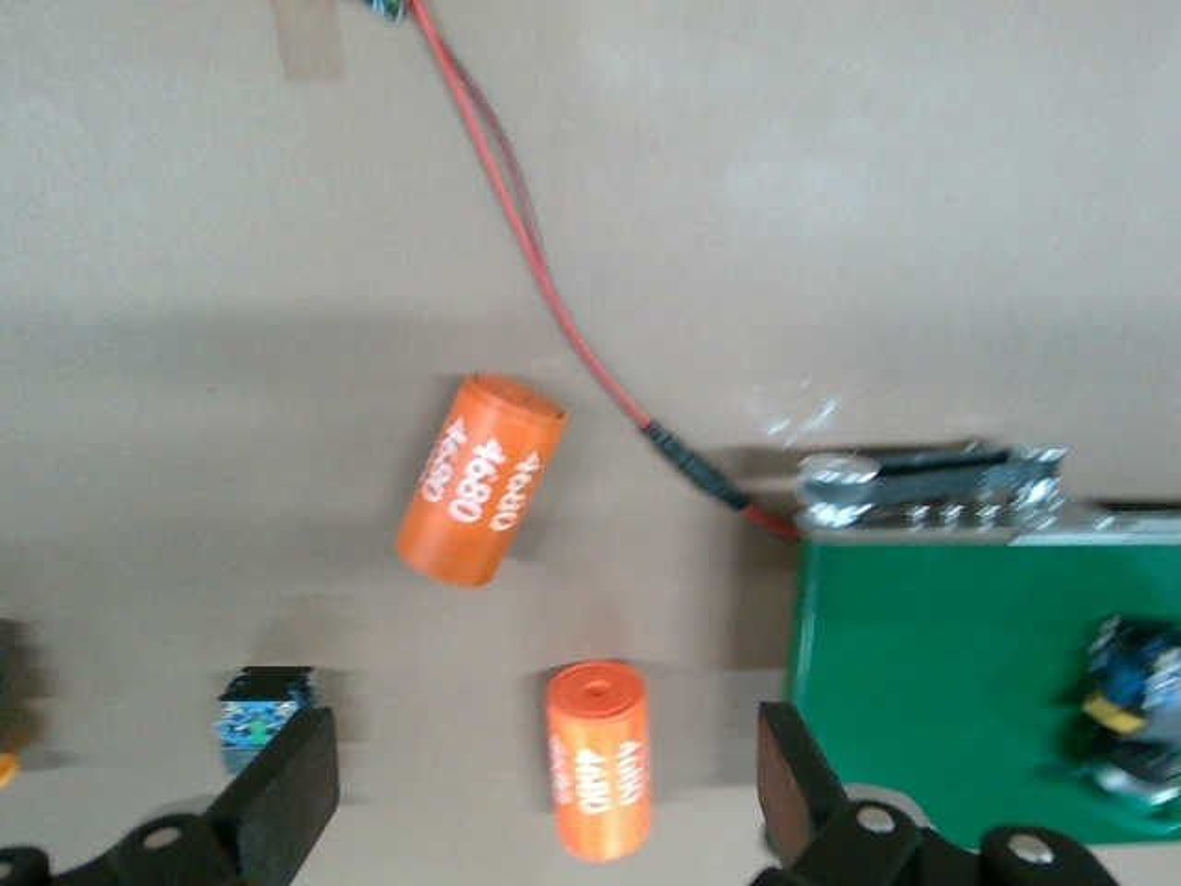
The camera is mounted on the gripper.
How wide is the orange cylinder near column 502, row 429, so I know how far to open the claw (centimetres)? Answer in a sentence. Side to side, the width of the orange cylinder near column 502, row 429 is about 4 centimetres.
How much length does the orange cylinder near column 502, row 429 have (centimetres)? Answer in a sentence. Judging from the image, the orange cylinder near column 502, row 429 is about 9 centimetres long.
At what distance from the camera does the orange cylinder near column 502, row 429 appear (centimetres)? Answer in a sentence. The orange cylinder near column 502, row 429 lies at roughly 27 centimetres from the camera.
